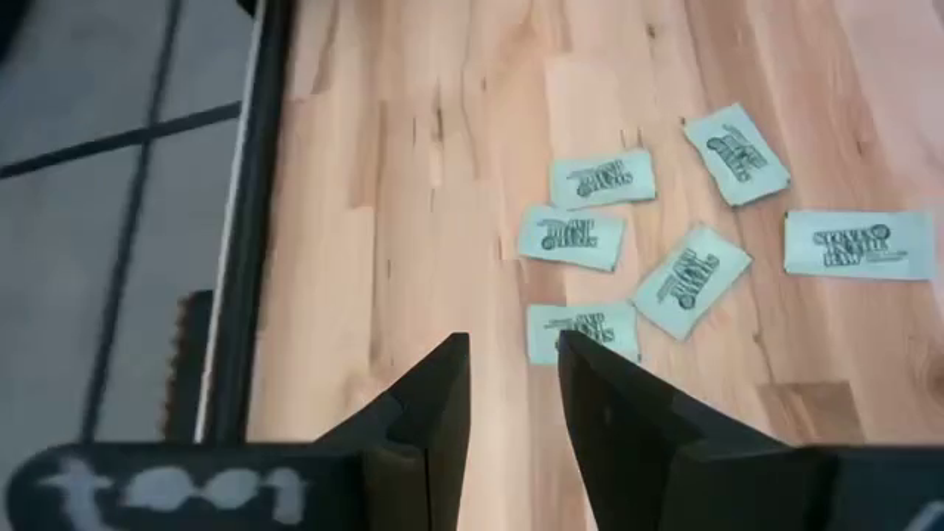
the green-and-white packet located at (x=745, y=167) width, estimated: 3.5 cm.
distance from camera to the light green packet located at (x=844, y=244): 24.4 cm.
